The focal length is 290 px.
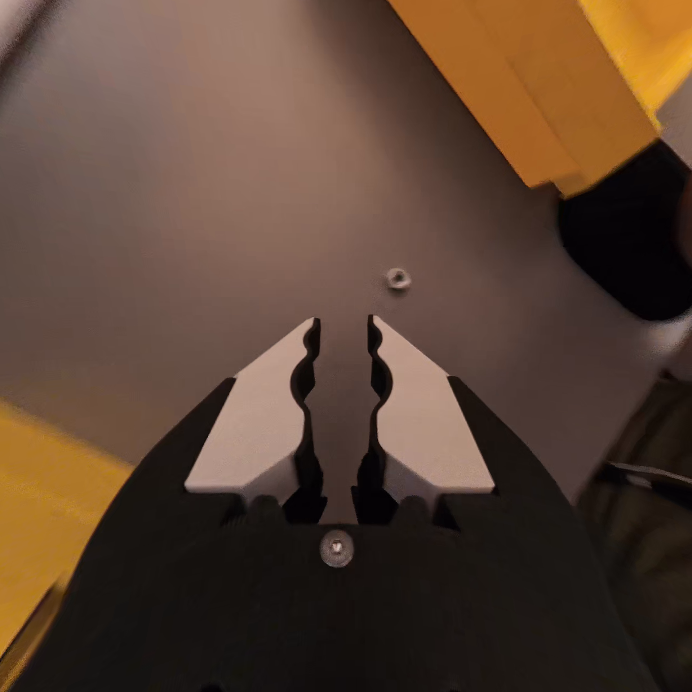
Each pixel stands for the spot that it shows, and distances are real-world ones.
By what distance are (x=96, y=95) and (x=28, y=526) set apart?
0.263 meters

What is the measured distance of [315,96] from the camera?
22.2 cm

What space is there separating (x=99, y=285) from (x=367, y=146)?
230 millimetres

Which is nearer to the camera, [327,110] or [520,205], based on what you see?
[327,110]

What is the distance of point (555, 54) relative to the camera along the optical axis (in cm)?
17.0

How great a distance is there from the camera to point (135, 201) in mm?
208

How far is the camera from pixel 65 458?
19.6 cm

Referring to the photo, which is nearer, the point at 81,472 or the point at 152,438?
the point at 81,472

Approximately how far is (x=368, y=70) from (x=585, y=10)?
0.138 m

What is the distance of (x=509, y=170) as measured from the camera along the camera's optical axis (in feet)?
0.846

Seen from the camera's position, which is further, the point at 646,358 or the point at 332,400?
the point at 646,358

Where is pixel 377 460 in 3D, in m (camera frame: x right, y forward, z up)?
(0.008, 0.073, -0.029)

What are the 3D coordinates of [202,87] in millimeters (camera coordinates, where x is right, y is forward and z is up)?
(-102, 207, 185)

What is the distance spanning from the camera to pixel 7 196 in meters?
0.194

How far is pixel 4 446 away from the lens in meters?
0.176

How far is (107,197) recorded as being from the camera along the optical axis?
0.205 meters

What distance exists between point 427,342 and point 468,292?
0.195ft

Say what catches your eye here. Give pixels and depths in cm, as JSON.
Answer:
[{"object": "yellow box", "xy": [524, 86], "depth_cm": 19.6}, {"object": "grey table", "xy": [187, 187], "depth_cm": 21.3}]
